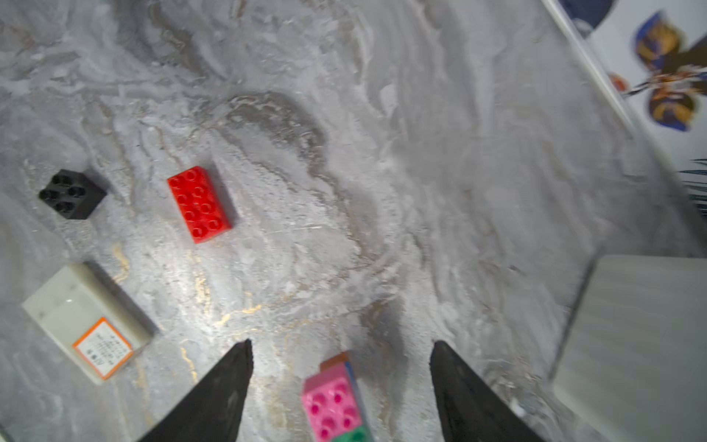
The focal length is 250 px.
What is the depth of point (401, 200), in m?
0.279
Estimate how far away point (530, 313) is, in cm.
29.2
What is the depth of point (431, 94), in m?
0.289
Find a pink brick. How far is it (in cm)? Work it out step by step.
Pixel: (332, 410)
Edges: (306, 413), (354, 395)
Apparent size = √((354 − 306)² + (413 − 395)²) = 51 px
True size ≈ 3.3 cm
Distance = focal length × true size / apparent size = 250 × 3.3 / 51 = 16.2 cm
